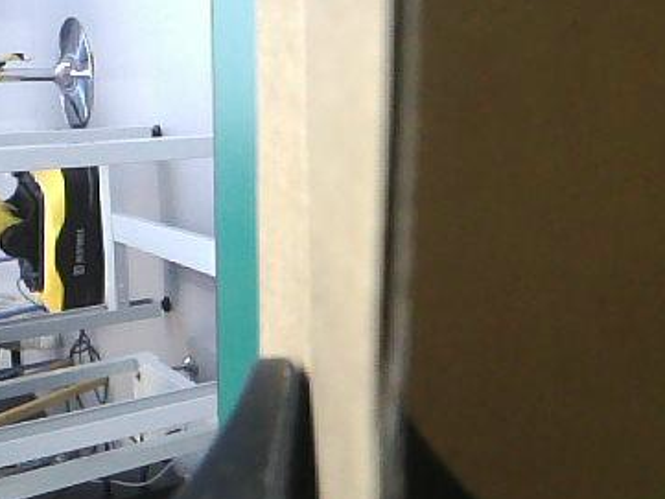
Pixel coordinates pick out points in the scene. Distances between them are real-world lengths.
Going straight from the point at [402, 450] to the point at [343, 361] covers 0.011 m.
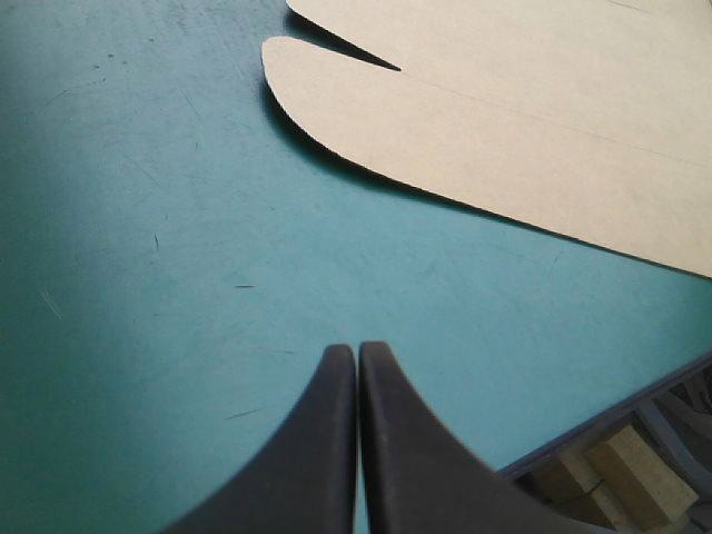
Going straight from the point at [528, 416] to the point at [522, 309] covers 0.058 m.
